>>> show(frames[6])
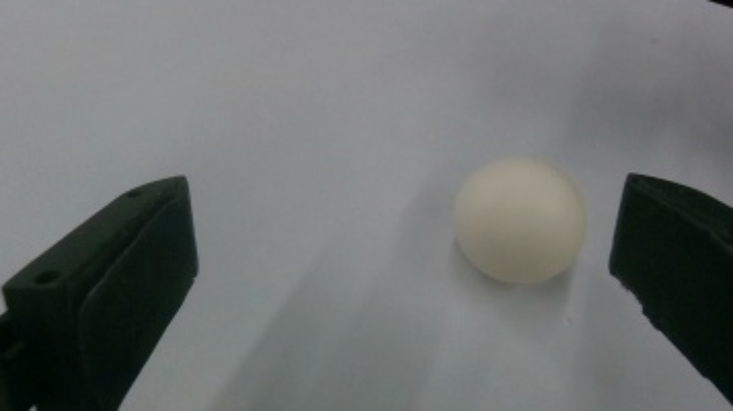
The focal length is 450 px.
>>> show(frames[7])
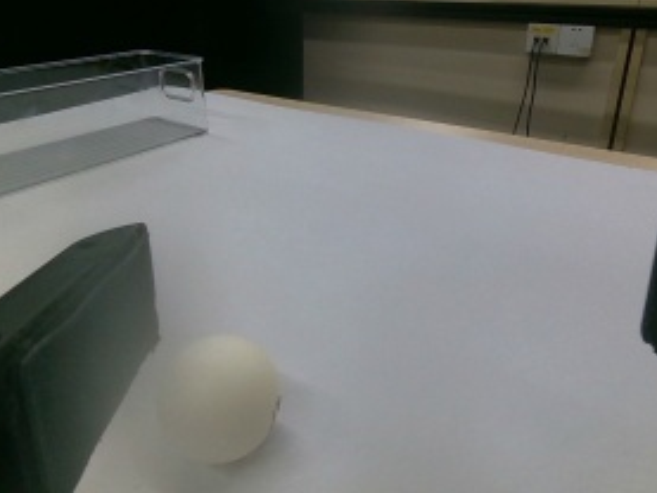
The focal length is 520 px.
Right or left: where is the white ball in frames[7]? Left
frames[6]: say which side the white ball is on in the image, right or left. Right
